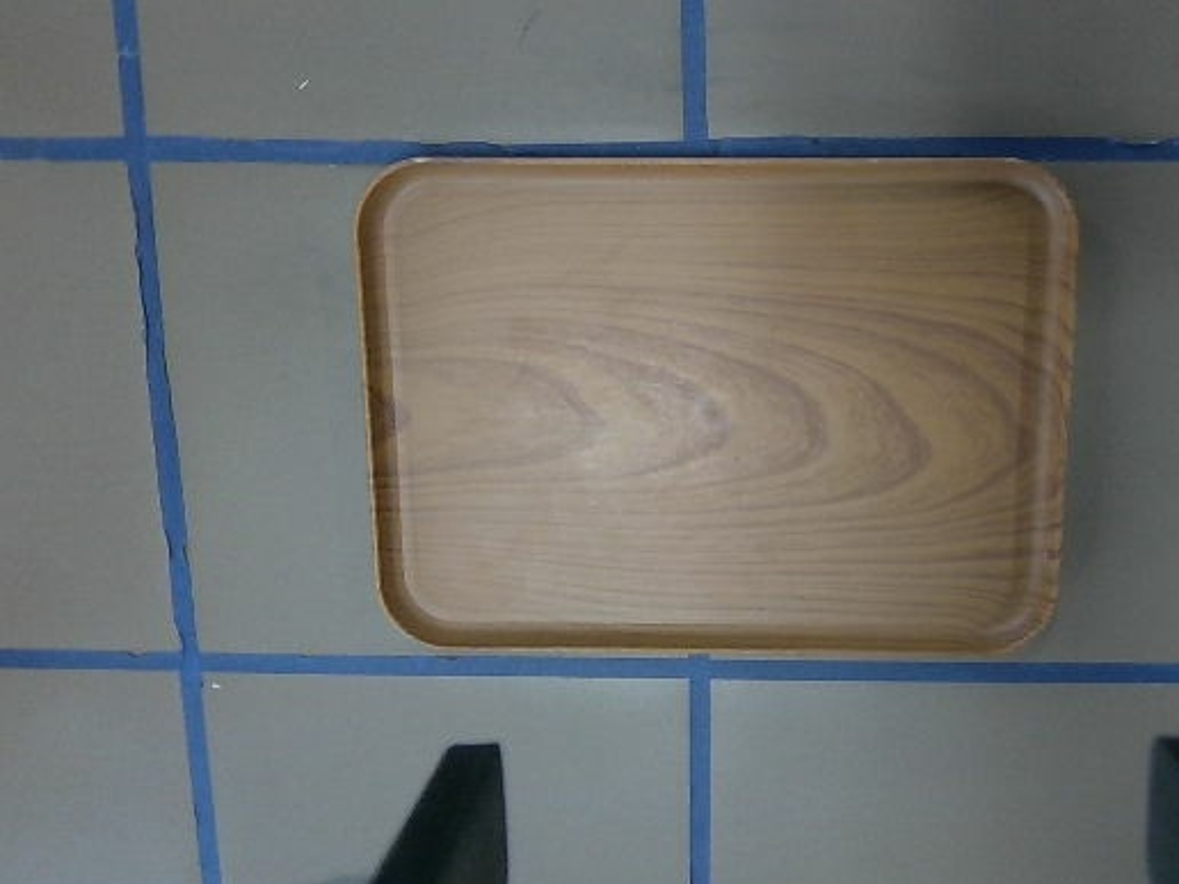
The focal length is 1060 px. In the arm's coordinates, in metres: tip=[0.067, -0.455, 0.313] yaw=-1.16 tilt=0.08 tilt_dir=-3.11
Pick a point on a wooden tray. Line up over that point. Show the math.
Wooden tray: pixel (723, 405)
Going straight down, the gripper lands at: (786, 389)
Gap right in the image ≈ -0.028 m
Gap up in the image ≈ -0.007 m
Image right, in the arm's axes = (cos(yaw), sin(yaw)) = (cos(-1.16), sin(-1.16)) = (0.399, -0.917)
Image up, in the arm's axes = (-sin(yaw), cos(yaw)) = (0.917, 0.399)
Move = gap right × image right + gap up × image up = -0.028 × (0.399, -0.917) + (-0.007) × (0.917, 0.399) = (-0.018, 0.023) m
New position = tip + move = (0.067, -0.455) + (-0.018, 0.023) = (0.049, -0.432) m
Distance to move = √((-0.018)² + 0.023²) = 0.029 m
Lined up before moving (within 0.02 m)? 0.029 ≥ 0.02, so no
